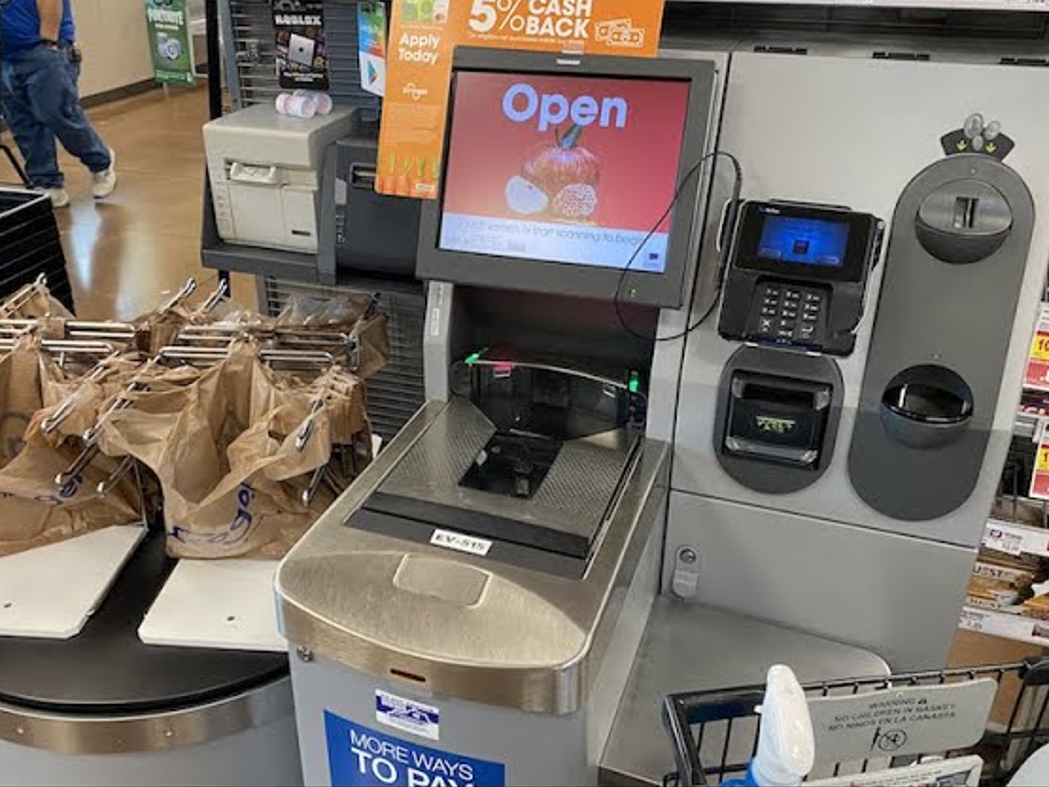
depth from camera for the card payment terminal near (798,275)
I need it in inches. 75 inches
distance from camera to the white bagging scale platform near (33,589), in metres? 2.18 metres
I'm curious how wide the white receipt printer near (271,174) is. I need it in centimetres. 18 centimetres
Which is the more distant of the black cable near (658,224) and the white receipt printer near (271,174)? The white receipt printer
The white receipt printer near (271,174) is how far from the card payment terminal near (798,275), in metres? 0.87 metres
